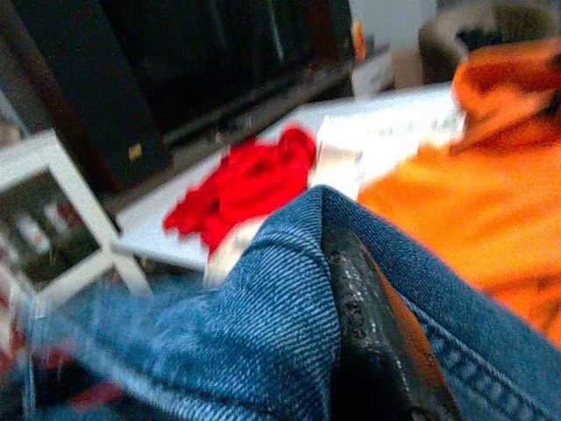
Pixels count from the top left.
depth check: the spot at (63, 192) vs the spot at (527, 229), which is farther
The spot at (63, 192).

Figure out whether the spot at (548, 232) or the spot at (44, 48) is nearer the camera.
The spot at (548, 232).

depth of the spot at (332, 241)
Approx. 8.2 cm.

